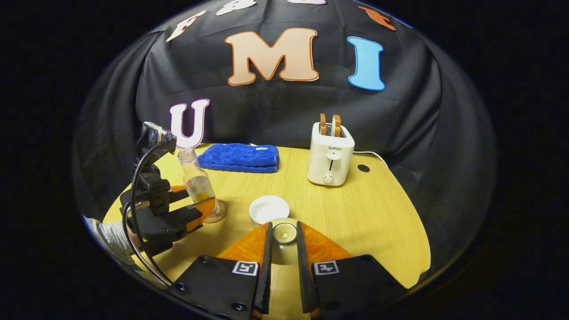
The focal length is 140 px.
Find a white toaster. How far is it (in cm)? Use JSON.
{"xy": [330, 148], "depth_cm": 36.6}
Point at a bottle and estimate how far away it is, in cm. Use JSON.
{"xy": [196, 178], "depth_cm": 25.4}
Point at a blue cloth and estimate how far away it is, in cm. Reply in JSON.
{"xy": [232, 157], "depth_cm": 53.3}
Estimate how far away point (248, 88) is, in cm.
53.0
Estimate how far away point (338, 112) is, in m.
0.543
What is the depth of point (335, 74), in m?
0.445
